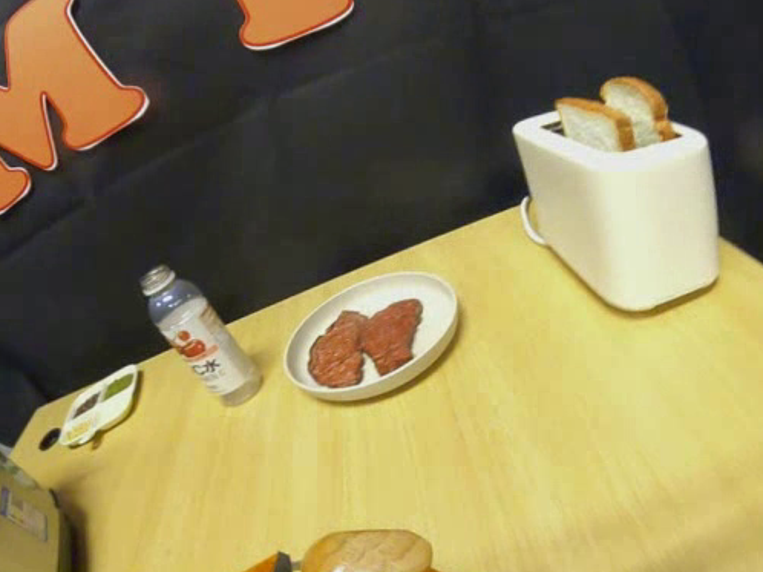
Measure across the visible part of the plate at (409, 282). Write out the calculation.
Real span: about 20.5 cm
Opposite edges: (292, 378), (455, 296)
Apparent span = sqrt((455 - 292)^2 + (378 - 296)^2) = 182 px
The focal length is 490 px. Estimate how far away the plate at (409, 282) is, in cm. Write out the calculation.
Distance = focal length * real span / apparent span = 490 * 20.5 / 182 = 55.2 cm
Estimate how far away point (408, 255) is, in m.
0.681
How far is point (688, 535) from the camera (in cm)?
20.1
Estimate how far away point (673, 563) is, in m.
0.193
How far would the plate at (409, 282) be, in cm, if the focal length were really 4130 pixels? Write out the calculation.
Distance = focal length * real span / apparent span = 4130 * 20.5 / 182 = 465.2 cm
